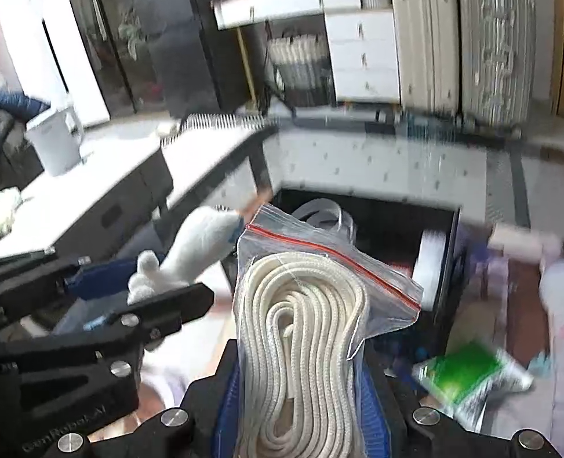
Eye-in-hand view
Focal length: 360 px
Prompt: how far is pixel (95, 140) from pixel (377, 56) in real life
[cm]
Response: 223 cm.

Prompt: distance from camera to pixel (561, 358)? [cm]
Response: 22 cm.

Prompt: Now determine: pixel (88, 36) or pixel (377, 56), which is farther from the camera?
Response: Pixel (88, 36).

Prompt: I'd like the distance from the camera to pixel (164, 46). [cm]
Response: 199 cm.

